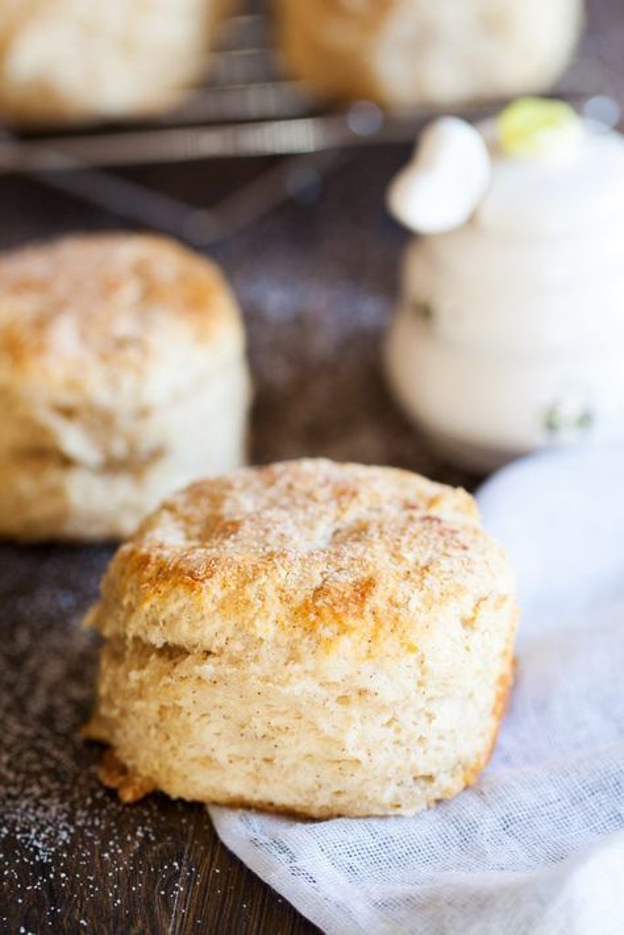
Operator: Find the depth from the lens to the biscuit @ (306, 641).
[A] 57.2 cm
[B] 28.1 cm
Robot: B
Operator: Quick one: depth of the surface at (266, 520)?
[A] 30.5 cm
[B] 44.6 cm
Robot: A
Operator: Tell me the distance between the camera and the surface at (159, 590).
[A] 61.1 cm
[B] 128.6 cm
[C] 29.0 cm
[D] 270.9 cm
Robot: C
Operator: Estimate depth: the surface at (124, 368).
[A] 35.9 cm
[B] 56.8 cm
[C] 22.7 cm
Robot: A
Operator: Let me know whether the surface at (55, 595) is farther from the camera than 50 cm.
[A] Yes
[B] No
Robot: B
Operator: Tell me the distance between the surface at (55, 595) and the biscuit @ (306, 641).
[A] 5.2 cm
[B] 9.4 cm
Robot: B
